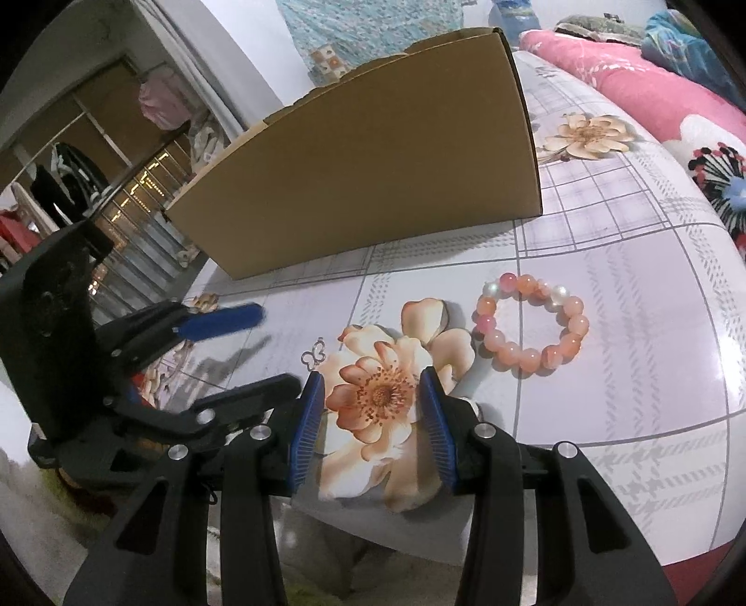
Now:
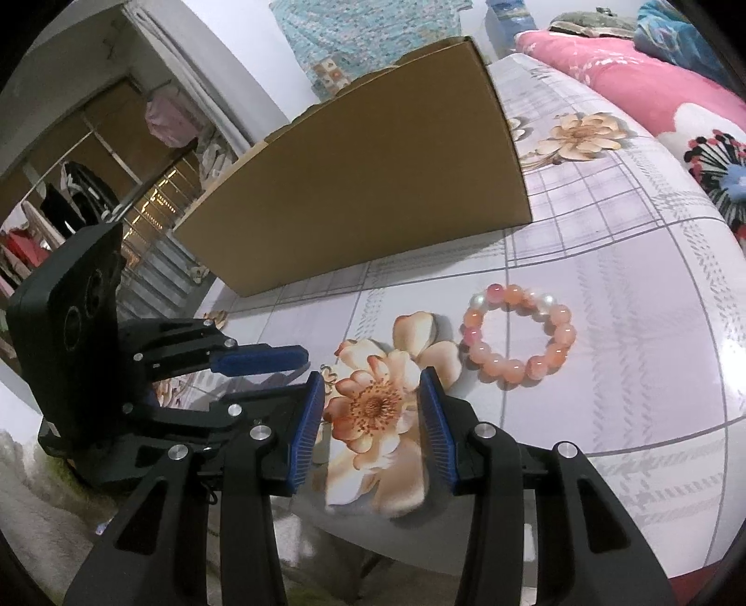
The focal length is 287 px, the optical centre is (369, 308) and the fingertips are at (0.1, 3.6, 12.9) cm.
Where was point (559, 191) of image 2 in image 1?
[567, 187]
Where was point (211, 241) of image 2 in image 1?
[204, 223]
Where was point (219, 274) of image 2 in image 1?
[212, 255]
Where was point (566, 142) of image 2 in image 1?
[573, 140]
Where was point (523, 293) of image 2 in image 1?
[537, 283]
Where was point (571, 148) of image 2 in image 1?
[579, 146]
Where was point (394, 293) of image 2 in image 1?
[401, 278]
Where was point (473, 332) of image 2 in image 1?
[488, 319]
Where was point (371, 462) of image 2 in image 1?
[381, 453]
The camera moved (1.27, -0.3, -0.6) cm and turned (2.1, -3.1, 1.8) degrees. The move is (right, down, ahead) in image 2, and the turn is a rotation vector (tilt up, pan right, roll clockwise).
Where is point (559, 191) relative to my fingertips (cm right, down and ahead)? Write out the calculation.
In image 1: (567, 187)
Lens distortion: too large to triangulate
Depth by eye ≈ 14.6 cm
Right of the camera ≈ 12.4 cm
Down from the camera ≈ -7.6 cm
Offset = (right, down, depth) − fingertips = (12.4, -7.6, 14.6) − (0.1, 3.6, 12.9) = (12.3, -11.2, 1.7) cm
Is that point where the fingertips would close? no
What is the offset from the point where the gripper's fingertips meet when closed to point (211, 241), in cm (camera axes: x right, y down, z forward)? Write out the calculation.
In image 1: (204, 223)
Lens distortion: too large to triangulate
Depth by eye ≈ 22.6 cm
Right of the camera ≈ -14.2 cm
Down from the camera ≈ -6.1 cm
Offset = (right, down, depth) − fingertips = (-14.2, -6.1, 22.6) − (0.1, 3.6, 12.9) = (-14.3, -9.7, 9.7) cm
Is that point where the fingertips would close? no
